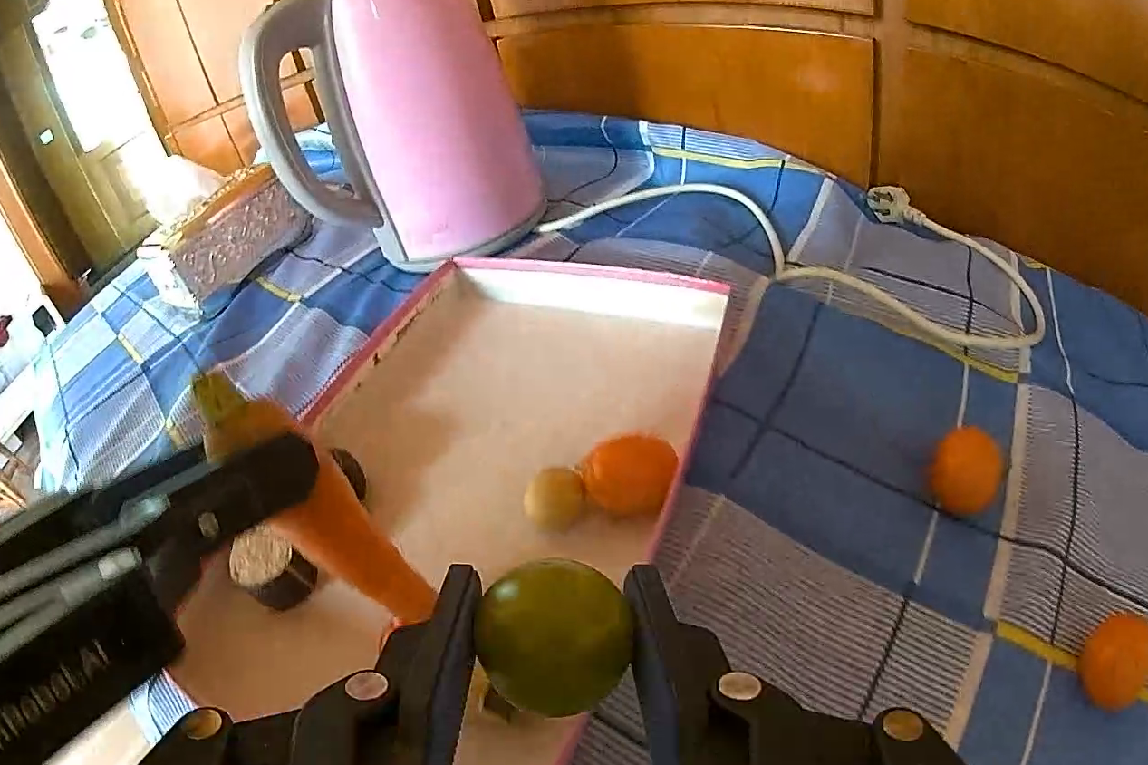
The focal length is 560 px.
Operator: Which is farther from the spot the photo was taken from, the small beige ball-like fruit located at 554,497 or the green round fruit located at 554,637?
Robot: The small beige ball-like fruit sits farther back.
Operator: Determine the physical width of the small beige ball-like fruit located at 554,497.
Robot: I'd estimate 2.6 cm.
